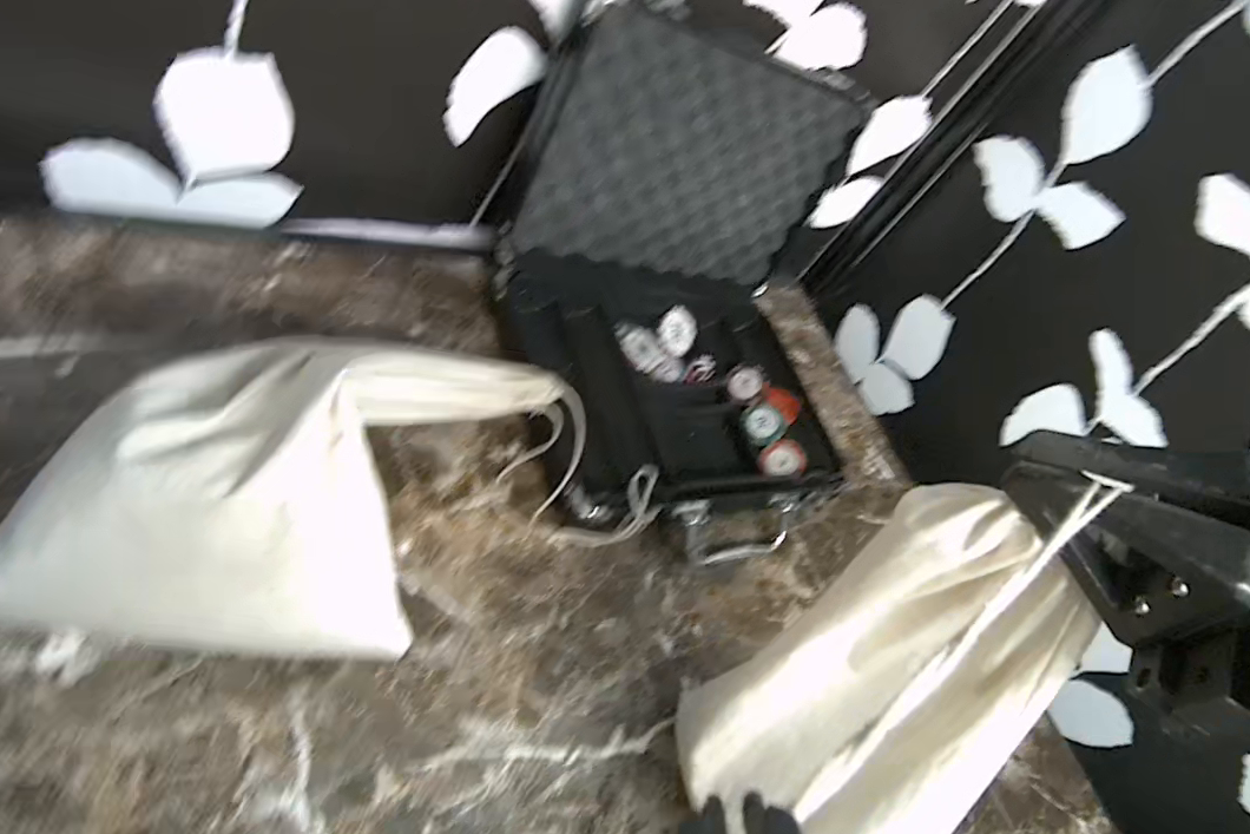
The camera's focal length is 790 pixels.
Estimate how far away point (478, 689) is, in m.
0.453
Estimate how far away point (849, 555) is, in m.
0.723
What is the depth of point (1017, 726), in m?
0.316
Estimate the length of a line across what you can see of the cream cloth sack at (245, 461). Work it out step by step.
True size ≈ 14.0 cm
Endpoints: (232, 652), (254, 343)
Size in the image = √((254 - 232)² + (652 - 343)²) = 310 px
